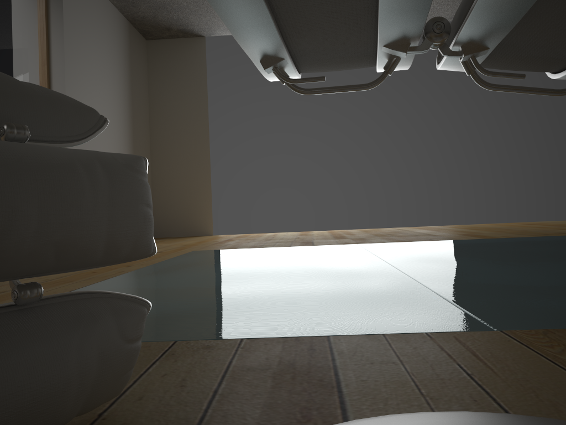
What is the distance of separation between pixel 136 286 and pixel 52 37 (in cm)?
312

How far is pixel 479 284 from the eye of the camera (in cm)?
137

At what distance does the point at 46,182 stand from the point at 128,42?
551 cm

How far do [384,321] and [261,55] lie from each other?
0.72 m

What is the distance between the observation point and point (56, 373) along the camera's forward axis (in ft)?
1.47

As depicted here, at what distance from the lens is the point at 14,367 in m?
0.42

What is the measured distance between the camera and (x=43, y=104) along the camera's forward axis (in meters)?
0.55

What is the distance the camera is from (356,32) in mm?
363

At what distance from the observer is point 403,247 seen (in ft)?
9.33

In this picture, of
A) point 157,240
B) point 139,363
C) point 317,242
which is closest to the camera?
point 139,363

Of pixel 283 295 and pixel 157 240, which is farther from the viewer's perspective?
pixel 157 240

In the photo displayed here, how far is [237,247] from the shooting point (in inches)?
139

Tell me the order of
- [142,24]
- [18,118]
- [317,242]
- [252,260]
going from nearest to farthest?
[18,118] < [252,260] < [317,242] < [142,24]

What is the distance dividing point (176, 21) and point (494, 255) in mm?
4606

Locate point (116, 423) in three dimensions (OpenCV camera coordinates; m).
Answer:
(-0.18, 0.25, 0.54)

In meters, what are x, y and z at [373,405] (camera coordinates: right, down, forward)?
(0.10, 0.24, 0.56)

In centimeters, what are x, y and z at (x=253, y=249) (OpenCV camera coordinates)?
(-19, 34, 316)

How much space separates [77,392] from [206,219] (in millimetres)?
5552

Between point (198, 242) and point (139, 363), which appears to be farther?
point (198, 242)

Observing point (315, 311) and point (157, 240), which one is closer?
point (315, 311)

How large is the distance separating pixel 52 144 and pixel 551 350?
746 millimetres

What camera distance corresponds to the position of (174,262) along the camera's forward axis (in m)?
2.53

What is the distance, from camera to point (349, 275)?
66.3 inches
